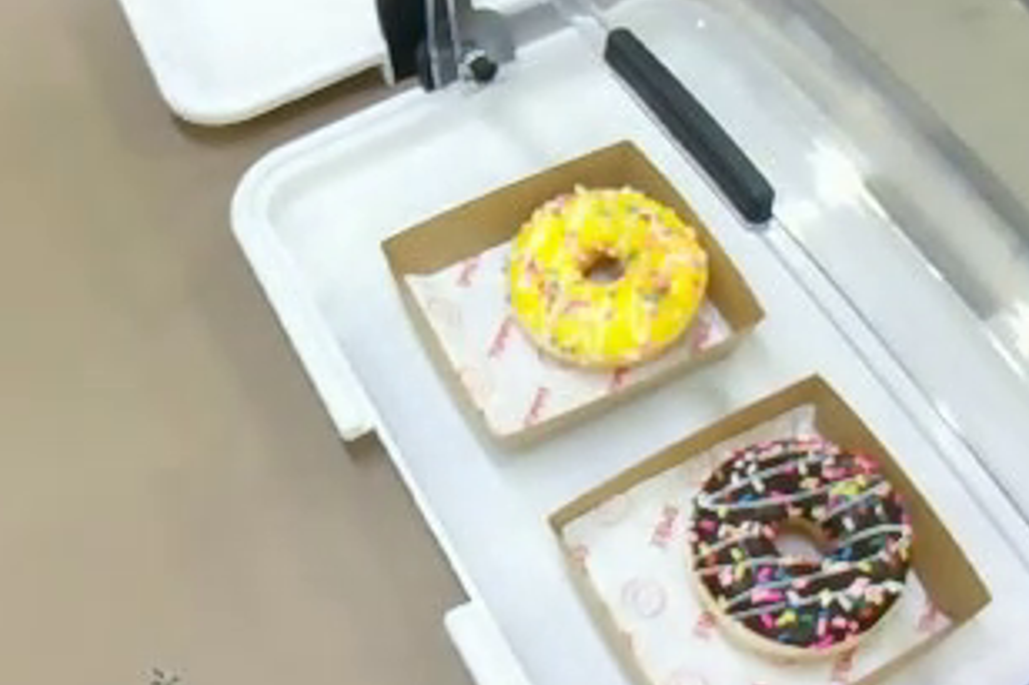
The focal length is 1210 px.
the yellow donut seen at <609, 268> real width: 9.4 cm
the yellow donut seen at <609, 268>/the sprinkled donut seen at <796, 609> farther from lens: The yellow donut
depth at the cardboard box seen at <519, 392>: 56.4 cm
